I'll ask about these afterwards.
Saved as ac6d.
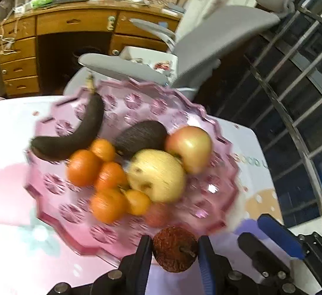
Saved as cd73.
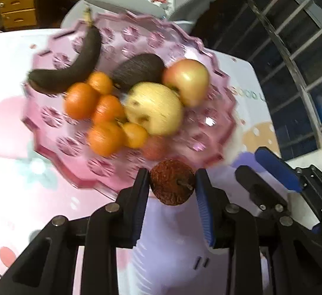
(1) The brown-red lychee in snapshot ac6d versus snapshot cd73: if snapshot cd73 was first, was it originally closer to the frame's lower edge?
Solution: no
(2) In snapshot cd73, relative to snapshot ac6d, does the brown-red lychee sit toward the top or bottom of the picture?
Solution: top
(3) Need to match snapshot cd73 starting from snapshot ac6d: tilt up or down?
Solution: down
